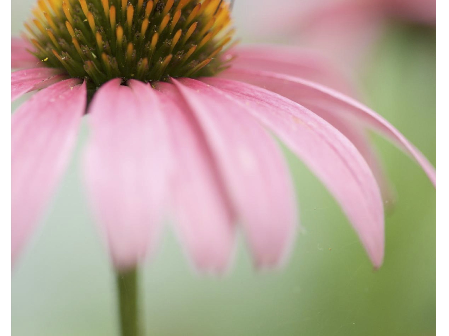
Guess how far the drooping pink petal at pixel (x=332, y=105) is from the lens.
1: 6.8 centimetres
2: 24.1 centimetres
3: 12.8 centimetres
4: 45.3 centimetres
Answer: 3: 12.8 centimetres
